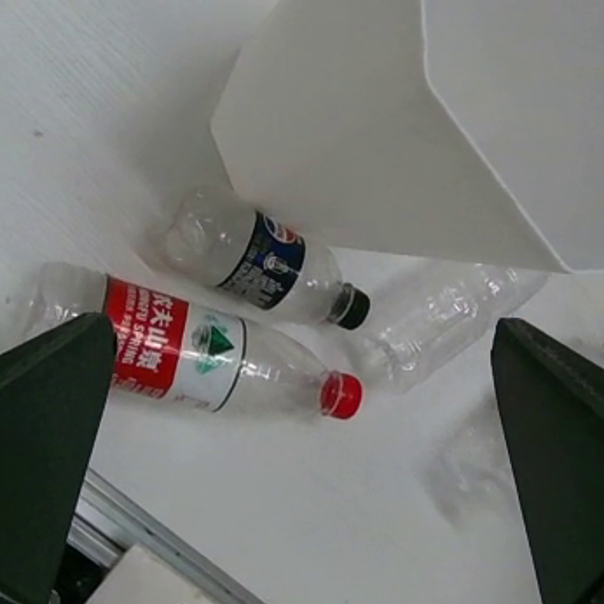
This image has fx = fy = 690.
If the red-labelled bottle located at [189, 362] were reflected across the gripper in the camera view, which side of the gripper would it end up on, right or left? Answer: right
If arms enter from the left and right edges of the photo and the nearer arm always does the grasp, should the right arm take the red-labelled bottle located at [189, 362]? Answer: no
